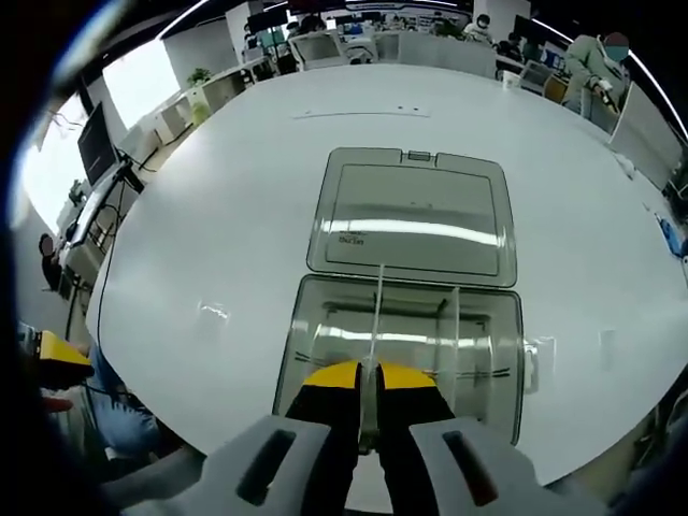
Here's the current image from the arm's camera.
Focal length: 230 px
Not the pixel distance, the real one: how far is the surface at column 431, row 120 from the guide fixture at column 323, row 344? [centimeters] 42.0 centimeters
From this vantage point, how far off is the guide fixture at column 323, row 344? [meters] 0.178 meters
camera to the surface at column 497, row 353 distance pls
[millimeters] 151 millimeters
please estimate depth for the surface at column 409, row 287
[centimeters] 15.7 centimeters
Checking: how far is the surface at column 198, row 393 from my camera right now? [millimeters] 157 millimeters
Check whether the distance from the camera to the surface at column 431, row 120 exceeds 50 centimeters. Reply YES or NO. NO
